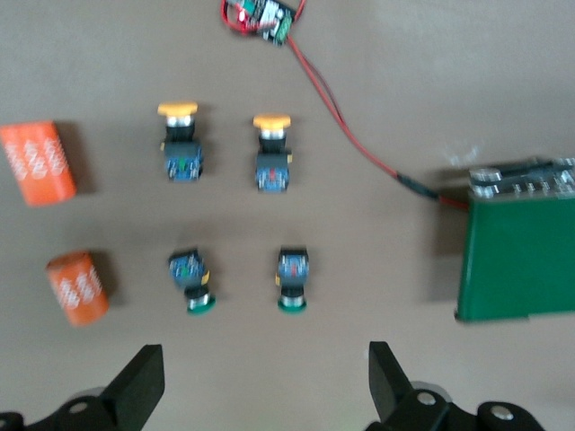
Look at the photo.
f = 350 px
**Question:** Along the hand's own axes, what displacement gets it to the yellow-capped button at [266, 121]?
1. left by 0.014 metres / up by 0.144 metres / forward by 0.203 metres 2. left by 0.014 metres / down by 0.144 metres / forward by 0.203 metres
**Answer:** 1

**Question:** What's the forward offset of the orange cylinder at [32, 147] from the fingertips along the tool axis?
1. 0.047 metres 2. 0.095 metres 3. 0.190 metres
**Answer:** 3

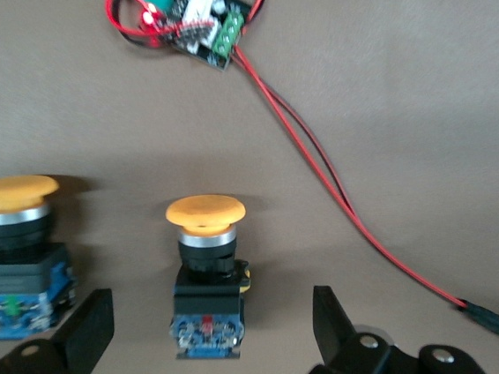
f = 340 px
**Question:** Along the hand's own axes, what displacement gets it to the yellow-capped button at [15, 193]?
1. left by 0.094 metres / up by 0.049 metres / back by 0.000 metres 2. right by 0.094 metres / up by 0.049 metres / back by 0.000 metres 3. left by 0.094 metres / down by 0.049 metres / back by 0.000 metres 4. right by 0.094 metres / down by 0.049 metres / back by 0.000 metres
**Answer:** 1

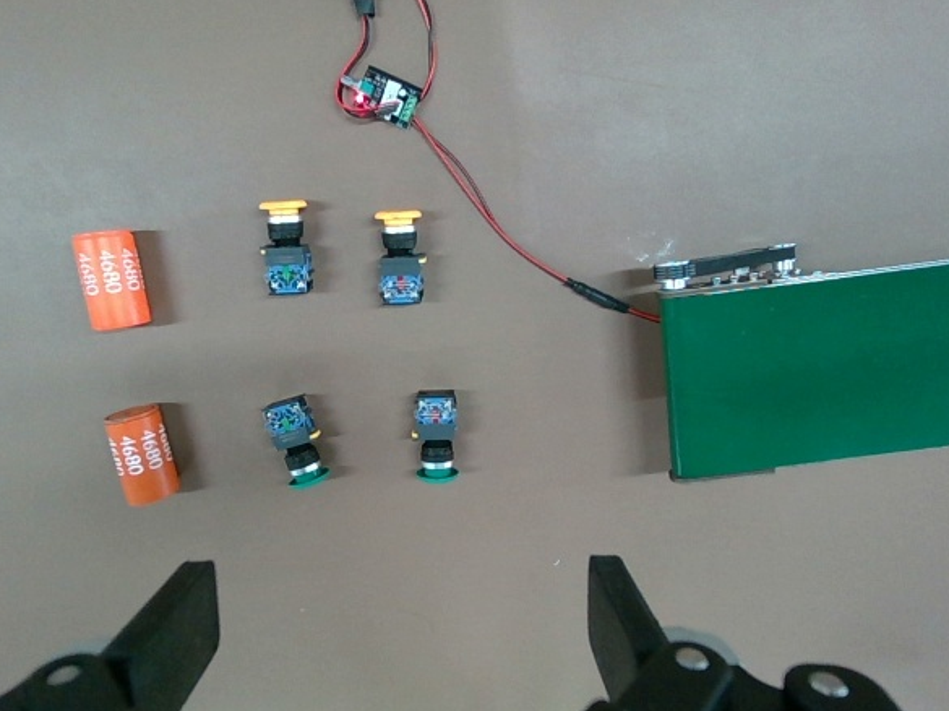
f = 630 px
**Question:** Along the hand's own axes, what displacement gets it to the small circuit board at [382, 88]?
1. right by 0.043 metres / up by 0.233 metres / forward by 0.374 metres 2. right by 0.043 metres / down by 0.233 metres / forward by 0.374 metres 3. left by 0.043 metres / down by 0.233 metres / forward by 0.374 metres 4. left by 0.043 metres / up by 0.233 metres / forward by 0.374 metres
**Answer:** 4

